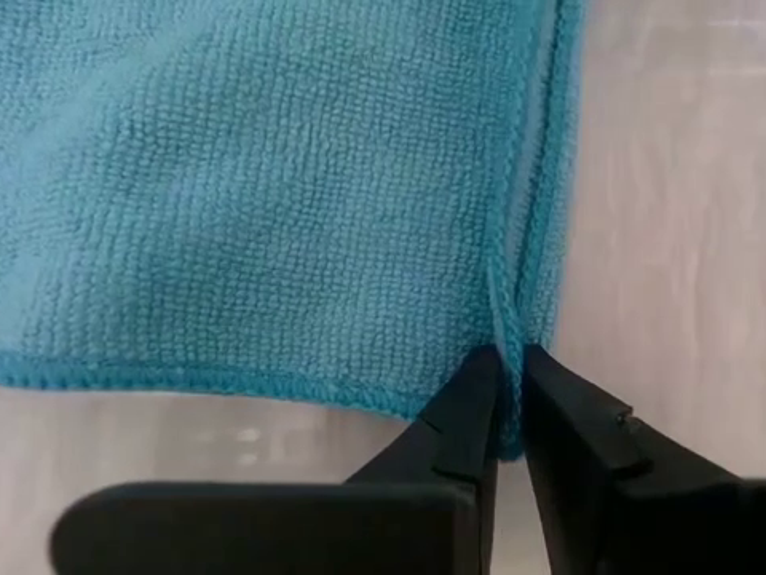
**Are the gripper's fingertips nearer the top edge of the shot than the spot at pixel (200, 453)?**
yes

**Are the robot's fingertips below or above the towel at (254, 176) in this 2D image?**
below

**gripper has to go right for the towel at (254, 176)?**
no

